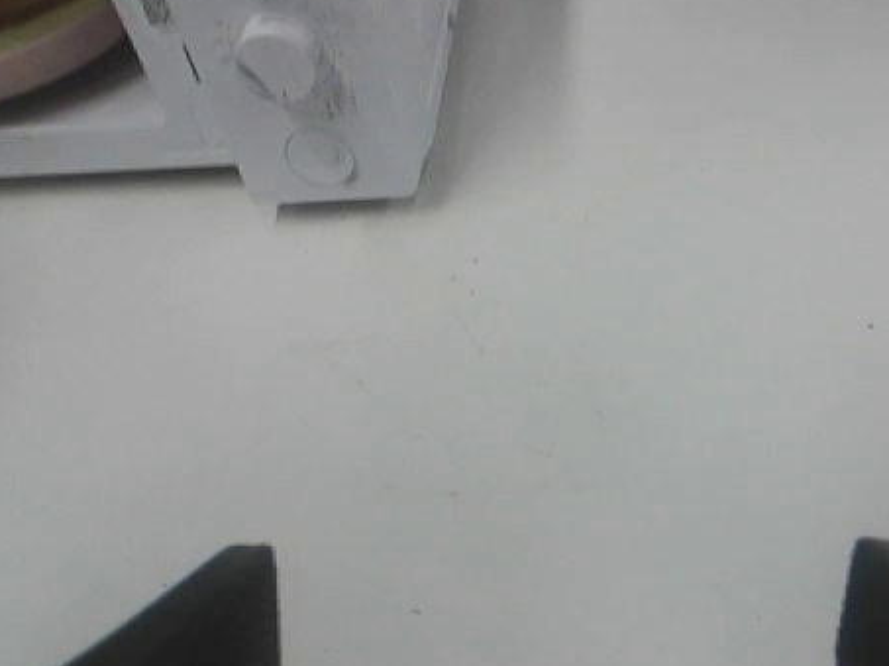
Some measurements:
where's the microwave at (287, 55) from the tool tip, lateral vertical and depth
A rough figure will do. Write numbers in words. left: twelve centimetres, then up: four centimetres, then forward: thirty-seven centimetres
